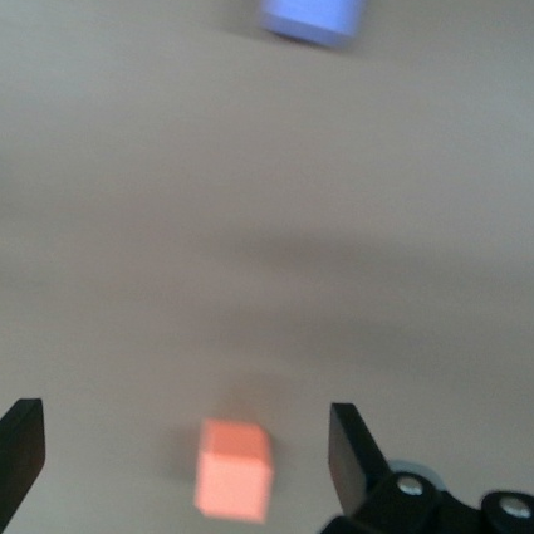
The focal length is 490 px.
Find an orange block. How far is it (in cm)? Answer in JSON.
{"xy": [235, 465], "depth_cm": 46.6}
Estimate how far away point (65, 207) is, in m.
0.465
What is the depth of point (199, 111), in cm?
44.6
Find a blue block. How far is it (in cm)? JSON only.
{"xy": [313, 0], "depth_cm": 36.9}
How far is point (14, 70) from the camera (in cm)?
43.7
